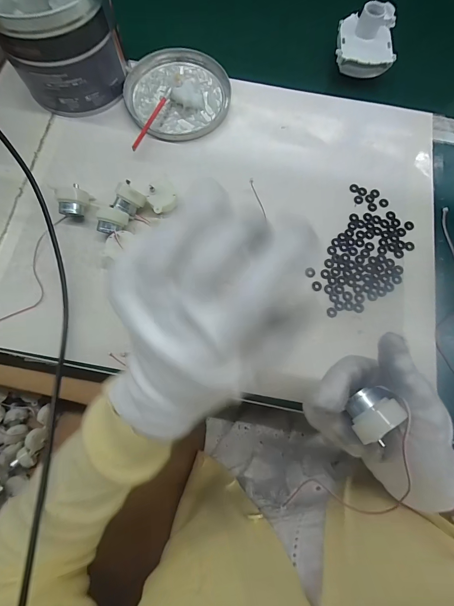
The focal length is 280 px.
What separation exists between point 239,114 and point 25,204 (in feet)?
0.901

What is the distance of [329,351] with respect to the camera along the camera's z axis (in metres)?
0.276

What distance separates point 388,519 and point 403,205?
0.306 meters

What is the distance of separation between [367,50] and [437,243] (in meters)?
0.260

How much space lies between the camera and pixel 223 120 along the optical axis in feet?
1.115

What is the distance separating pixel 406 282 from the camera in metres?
0.299

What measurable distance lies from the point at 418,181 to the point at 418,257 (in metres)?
0.100

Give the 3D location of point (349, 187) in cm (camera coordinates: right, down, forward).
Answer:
(14.7, -13.8, 32.4)

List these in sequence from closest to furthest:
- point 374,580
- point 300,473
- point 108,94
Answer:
point 374,580 < point 300,473 < point 108,94

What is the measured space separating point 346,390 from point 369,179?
269mm

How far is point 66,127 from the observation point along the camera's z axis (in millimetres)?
331

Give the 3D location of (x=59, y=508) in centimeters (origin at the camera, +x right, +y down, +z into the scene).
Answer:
(-12.0, 14.6, 20.6)

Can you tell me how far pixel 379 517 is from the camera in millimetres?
211

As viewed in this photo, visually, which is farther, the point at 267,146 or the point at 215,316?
the point at 267,146

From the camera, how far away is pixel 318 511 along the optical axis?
0.762 feet

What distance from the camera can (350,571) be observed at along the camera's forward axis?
0.184m

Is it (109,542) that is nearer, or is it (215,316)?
(215,316)

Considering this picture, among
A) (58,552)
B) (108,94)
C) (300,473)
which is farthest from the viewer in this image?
(108,94)

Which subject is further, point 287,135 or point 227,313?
point 287,135

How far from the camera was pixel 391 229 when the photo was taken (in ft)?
1.023

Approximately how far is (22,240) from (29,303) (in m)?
0.073

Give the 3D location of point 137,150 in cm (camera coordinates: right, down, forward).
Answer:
(-10.2, -17.6, 31.4)

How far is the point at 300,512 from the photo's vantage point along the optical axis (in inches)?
9.30
